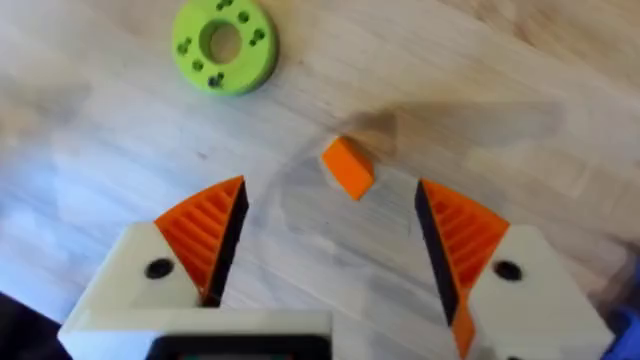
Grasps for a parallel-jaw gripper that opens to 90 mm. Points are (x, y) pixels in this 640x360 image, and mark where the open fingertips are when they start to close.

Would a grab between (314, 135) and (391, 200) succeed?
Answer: Yes

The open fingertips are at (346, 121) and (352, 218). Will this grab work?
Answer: Yes

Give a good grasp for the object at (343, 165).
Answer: [[327, 187], [366, 145]]

